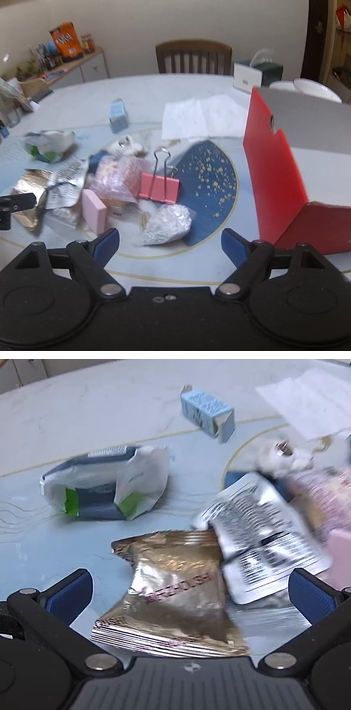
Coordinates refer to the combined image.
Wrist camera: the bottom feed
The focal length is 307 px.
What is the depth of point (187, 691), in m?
0.051
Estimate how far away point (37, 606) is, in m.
0.081
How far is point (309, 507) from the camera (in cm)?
22.0
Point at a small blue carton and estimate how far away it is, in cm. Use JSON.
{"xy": [207, 410], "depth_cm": 33.9}
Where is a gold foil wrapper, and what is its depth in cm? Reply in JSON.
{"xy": [174, 590], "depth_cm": 18.2}
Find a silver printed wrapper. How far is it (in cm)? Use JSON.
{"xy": [264, 541], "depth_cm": 20.2}
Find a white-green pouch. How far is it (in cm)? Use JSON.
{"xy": [109, 484], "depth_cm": 24.3}
